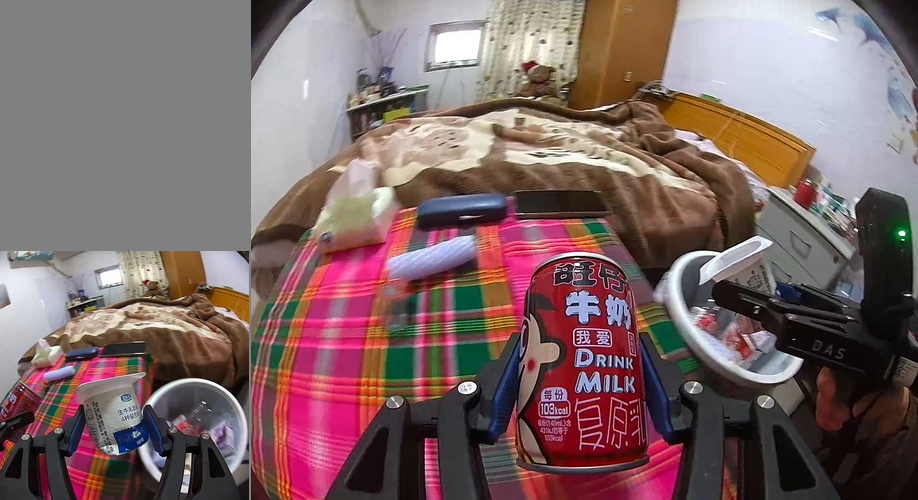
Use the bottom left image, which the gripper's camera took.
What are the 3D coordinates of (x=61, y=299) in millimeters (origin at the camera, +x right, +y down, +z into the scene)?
(-1244, -1578, 1774)

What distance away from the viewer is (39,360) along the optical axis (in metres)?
0.41

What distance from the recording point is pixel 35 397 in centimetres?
13.1

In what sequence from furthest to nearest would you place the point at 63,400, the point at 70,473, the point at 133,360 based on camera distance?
the point at 133,360 → the point at 63,400 → the point at 70,473

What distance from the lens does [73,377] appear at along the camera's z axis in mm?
340

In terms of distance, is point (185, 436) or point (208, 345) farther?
point (208, 345)

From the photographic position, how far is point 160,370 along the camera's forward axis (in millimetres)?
541

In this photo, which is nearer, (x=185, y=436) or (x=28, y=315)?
(x=185, y=436)

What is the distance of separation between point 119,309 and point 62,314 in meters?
1.49

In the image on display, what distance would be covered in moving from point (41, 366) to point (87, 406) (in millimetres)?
472

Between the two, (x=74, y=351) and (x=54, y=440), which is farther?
(x=74, y=351)

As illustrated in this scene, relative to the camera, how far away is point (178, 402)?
0.27 m

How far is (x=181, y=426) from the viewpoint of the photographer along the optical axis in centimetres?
22.8

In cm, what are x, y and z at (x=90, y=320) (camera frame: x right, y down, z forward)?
(-35.3, -58.4, 111.2)

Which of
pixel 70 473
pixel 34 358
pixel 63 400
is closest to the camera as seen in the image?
pixel 70 473

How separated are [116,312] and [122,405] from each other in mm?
1238

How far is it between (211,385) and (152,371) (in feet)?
0.75

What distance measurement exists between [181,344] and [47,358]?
603 millimetres

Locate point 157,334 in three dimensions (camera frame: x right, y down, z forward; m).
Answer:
(0.170, -0.205, 0.556)

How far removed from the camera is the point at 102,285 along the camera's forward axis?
6.713 ft

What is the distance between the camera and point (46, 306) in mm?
1452

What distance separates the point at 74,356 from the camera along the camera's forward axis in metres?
0.41

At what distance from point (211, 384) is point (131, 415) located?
242mm
